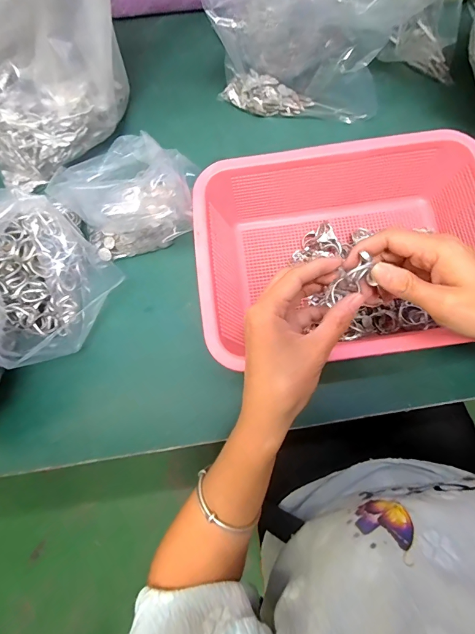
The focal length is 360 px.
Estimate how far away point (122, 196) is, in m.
0.362
